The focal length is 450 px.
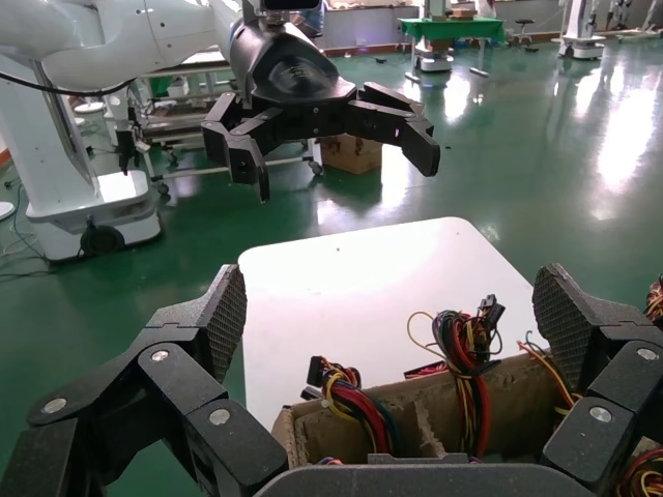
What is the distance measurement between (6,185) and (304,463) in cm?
304.4

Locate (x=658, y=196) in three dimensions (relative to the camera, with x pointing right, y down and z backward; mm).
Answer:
(1615, -259, -2127)

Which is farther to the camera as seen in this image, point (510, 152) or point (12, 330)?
point (510, 152)

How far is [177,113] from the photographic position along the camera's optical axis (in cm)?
282.7

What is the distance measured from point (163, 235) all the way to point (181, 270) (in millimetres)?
333

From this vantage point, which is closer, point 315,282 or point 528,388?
point 528,388

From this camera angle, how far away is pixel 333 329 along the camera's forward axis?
29.38 inches

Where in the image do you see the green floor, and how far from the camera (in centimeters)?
(589, 186), 225.6 centimeters

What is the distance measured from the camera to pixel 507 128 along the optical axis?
10.013 feet

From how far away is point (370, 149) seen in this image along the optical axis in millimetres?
2568

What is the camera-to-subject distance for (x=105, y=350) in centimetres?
145.8

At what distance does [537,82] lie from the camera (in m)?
4.11

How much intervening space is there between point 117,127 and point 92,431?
2582mm

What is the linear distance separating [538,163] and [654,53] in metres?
3.77

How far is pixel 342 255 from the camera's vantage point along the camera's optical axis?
935 millimetres

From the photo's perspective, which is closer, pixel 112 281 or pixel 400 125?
pixel 400 125

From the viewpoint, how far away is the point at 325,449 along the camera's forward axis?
1.162ft

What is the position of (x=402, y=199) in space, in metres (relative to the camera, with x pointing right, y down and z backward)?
(0.362, -0.248, -2.273)
